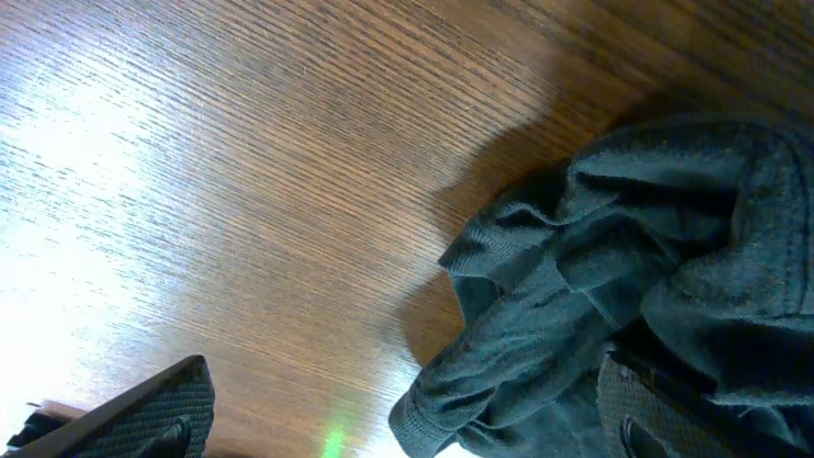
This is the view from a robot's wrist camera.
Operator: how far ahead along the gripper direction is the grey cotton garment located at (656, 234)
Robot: About 30 millimetres.
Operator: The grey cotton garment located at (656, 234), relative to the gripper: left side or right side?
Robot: Right.
